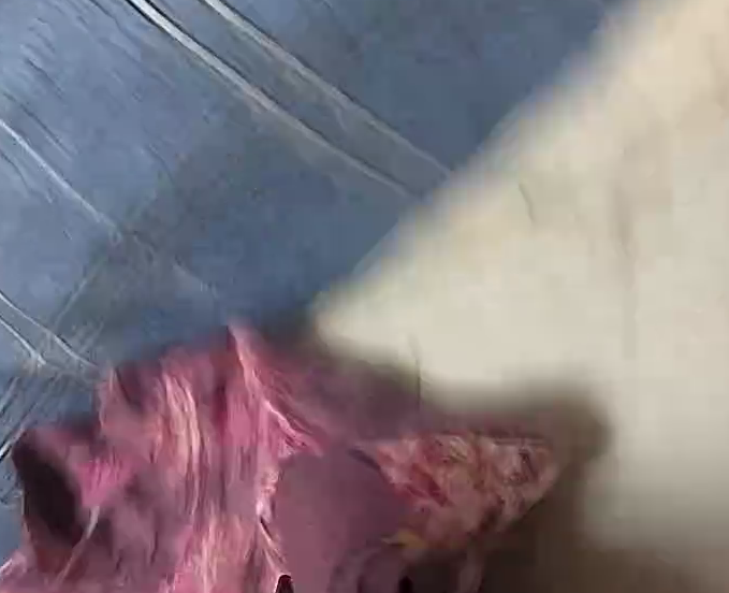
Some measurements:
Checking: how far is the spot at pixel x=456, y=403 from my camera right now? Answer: Around 18.7 centimeters.
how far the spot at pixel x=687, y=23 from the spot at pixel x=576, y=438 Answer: 10.6 centimeters
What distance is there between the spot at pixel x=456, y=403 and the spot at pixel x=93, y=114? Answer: Straight line: 17.0 centimeters.
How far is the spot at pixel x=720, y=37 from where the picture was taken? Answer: It's 13.2 centimeters away.
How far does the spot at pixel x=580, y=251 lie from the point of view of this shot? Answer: Maybe 16.9 centimeters.
